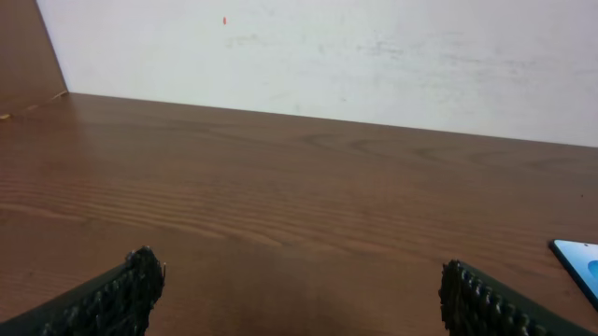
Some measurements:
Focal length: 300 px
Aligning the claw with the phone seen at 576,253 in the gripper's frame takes 30.2 centimetres right and 15.8 centimetres down.
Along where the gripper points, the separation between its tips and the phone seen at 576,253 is 18.7 centimetres.
